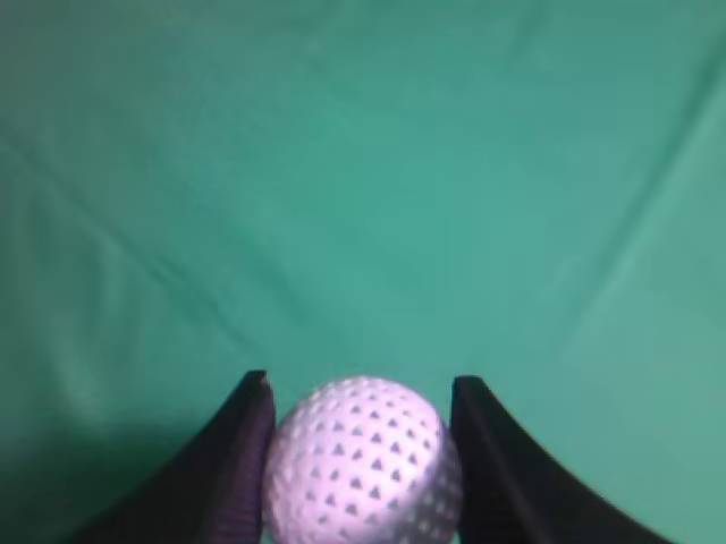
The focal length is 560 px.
Quick one: the point at [363, 56] nearer the lens than the point at [112, 384]? Reply YES or NO.
NO

What depth would a depth sensor at the camera report for the ball at [363, 462], in inches?
3.5

how about the point at [698, 465], is it farther than 7 inches from the camera
Reply YES or NO.
YES

